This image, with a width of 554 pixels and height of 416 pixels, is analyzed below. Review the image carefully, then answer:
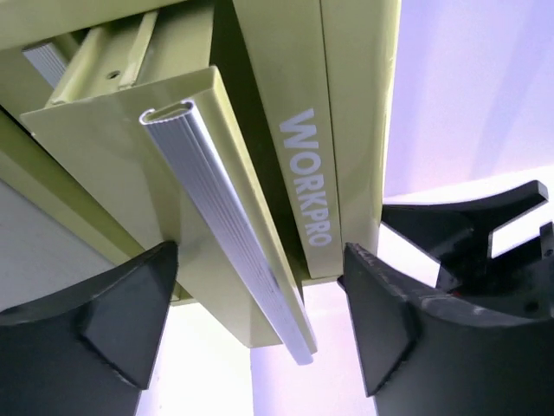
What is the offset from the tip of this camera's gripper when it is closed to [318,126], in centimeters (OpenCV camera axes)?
(2.8, -5.7, 1.0)

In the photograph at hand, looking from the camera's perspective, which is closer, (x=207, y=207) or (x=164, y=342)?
(x=207, y=207)

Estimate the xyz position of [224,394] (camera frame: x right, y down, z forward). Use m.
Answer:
(-0.058, 0.233, 0.430)

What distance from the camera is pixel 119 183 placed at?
0.121 meters

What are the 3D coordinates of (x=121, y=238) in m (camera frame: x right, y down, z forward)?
(-0.107, 0.020, 0.244)

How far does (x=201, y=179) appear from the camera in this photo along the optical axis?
0.101 m

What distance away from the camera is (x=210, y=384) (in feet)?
1.299

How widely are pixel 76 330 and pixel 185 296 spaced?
25.9cm

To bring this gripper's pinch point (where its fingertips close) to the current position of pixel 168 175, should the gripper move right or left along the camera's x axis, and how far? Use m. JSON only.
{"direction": "left", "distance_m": 0.030}

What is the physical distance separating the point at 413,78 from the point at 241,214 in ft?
1.668

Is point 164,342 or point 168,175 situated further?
point 164,342

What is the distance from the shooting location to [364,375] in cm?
11.5

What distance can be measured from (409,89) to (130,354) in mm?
558

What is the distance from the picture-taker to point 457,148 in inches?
25.76

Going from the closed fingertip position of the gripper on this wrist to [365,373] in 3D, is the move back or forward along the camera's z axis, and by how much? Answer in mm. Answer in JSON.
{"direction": "back", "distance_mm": 36}

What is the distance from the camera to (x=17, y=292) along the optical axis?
0.175m

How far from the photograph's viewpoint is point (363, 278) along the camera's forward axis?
115 millimetres

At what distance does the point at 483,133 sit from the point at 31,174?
0.705 metres

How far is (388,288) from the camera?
0.092 metres

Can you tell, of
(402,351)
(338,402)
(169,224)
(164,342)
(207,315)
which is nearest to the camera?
(402,351)

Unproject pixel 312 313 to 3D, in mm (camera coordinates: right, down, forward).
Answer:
(83, 202, 674)

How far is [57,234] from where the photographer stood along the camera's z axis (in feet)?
0.687

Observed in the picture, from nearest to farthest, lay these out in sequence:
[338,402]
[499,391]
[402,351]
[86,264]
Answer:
[499,391]
[402,351]
[86,264]
[338,402]

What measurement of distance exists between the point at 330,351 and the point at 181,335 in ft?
1.219

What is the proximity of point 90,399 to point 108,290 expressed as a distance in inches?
1.03

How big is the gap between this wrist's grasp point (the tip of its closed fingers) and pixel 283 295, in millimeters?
31

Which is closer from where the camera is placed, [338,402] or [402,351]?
[402,351]
